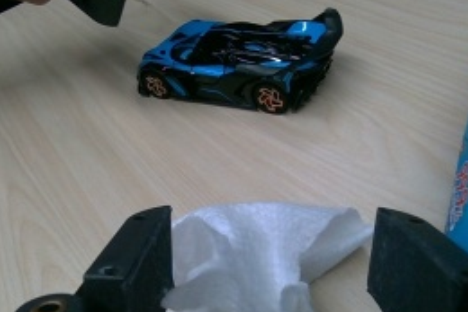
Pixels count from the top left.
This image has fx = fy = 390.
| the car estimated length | 13.1 cm |
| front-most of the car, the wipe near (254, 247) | the wipe |
